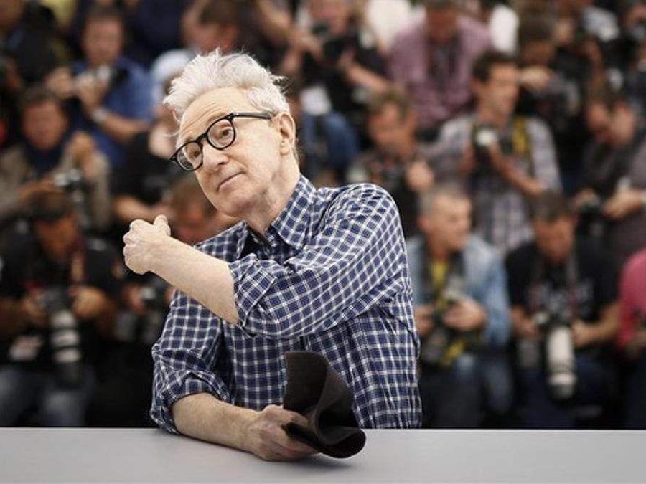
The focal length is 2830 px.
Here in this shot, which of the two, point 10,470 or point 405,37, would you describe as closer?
point 10,470

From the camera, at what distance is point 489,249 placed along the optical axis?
33.5 feet

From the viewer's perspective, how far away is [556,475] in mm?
3439

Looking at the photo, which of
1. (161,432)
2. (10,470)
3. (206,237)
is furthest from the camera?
(206,237)

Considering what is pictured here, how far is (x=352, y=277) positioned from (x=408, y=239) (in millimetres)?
6041

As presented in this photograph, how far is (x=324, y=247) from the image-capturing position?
168 inches

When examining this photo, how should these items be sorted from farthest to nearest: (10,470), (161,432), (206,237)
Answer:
1. (206,237)
2. (161,432)
3. (10,470)

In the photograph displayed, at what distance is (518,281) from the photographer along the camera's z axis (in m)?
10.2

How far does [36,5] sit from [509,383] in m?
2.63

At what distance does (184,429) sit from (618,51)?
23.3 ft

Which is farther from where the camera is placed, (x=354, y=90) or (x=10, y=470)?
(x=354, y=90)

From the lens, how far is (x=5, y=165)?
35.3 ft

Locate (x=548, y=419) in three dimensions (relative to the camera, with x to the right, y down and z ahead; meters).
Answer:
(0.80, 0.63, 10.03)

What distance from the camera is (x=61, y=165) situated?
10635 millimetres

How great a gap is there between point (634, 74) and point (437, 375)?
1.72 metres

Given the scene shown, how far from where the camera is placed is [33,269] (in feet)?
33.4

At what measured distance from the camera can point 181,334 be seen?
180 inches

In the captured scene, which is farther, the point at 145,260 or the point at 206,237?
the point at 206,237

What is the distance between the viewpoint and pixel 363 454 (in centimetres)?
372

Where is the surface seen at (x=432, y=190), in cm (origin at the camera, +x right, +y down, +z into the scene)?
(40, -19, 1029)

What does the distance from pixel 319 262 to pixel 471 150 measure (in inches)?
252

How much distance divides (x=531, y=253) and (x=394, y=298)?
5.73 m

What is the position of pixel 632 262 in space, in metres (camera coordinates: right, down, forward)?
(1.12, 0.08, 10.30)
